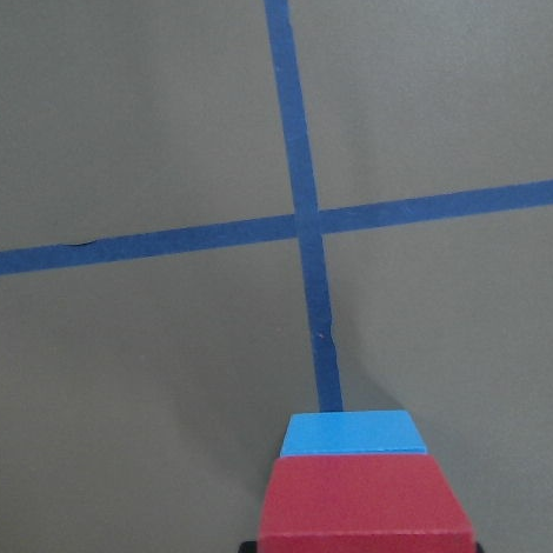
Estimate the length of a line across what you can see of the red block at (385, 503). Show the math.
True size ≈ 5.1 cm
Opposite edges: (264, 503), (458, 503)
Size in the image = 458 - 264 = 194 px
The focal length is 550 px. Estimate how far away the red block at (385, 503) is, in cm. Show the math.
Depth = focal length * true size / size in the image = 550 * 5.1 / 194 = 14.5 cm
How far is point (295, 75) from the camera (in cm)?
22.7
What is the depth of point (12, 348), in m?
0.232
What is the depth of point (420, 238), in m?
0.226
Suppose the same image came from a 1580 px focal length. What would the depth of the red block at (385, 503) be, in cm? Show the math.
Depth = focal length * true size / size in the image = 1580 * 5.1 / 194 = 41.5 cm
